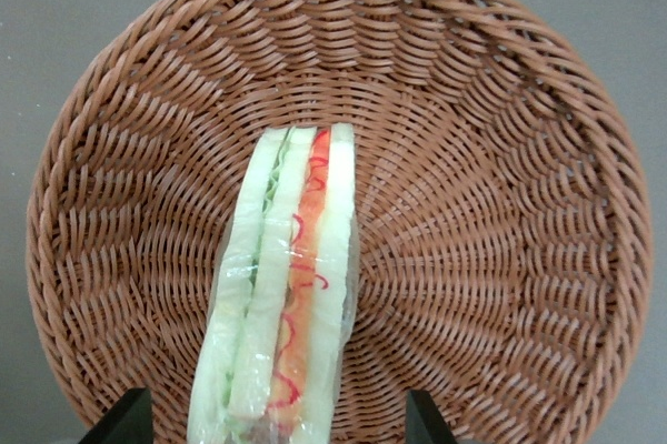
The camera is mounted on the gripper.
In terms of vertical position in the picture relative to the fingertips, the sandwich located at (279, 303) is further up.
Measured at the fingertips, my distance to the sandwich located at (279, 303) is 3.7 centimeters.
